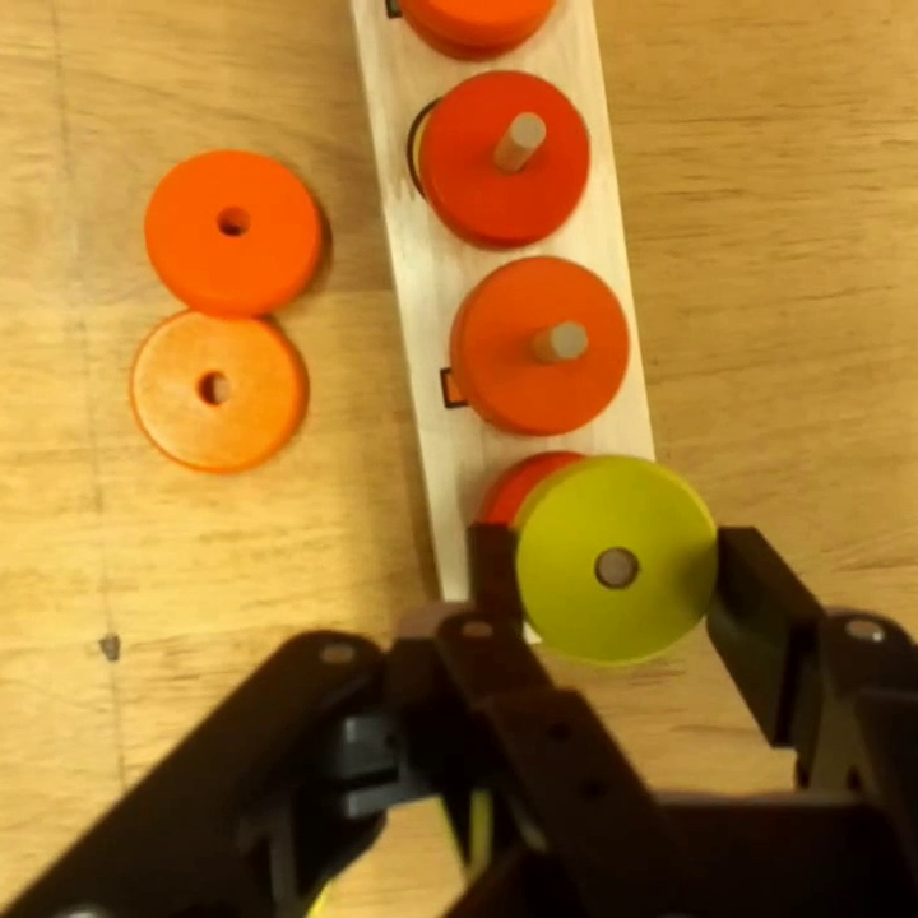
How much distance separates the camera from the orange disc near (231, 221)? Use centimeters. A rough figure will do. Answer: That's 20 cm.
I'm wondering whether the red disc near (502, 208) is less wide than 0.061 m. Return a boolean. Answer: True
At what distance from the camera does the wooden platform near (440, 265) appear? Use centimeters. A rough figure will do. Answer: I'd estimate 21 cm.
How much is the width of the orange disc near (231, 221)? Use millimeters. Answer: It's about 37 mm across.
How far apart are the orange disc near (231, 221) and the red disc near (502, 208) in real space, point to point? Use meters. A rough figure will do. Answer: approx 0.06 m
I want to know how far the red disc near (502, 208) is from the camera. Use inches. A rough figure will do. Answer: Depth: 8 in.
